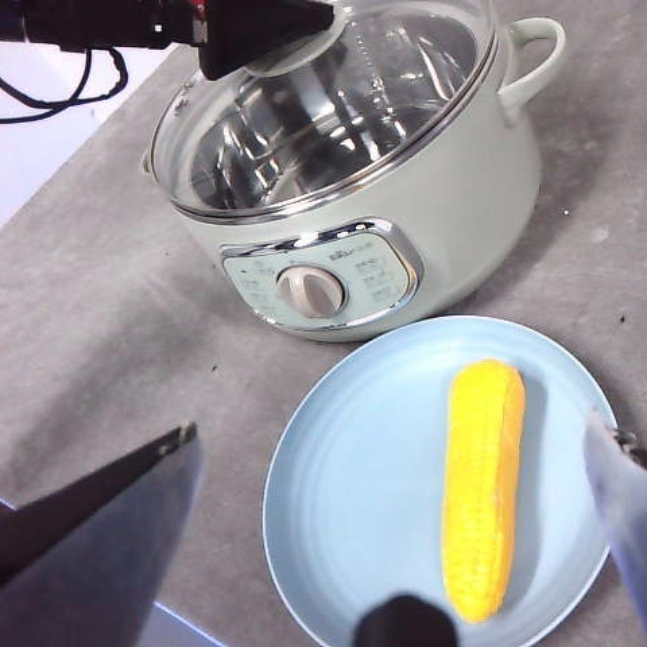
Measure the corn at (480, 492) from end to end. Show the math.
Physical span ~ 13.1 cm
Edge pixels: (471, 622), (490, 359)
Apparent span = sqrt((490 - 471)**2 + (622 - 359)**2) = 264 px
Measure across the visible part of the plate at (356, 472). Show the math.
Physical span ~ 16.5 cm
Edge pixels: (438, 318), (438, 605)
Apparent span = 605 - 318 = 287 px
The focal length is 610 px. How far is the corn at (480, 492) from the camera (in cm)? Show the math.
Depth = focal length * physical span / apparent span = 610 * 13.1 / 264 = 30.3 cm
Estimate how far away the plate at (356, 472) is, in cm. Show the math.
Depth = focal length * physical span / apparent span = 610 * 16.5 / 287 = 35.1 cm
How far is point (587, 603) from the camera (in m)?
0.283
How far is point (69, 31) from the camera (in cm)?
31.5
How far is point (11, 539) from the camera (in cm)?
8.1
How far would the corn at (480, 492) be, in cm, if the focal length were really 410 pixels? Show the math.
Depth = focal length * physical span / apparent span = 410 * 13.1 / 264 = 20.3 cm
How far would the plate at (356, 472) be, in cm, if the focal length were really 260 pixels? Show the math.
Depth = focal length * physical span / apparent span = 260 * 16.5 / 287 = 14.9 cm
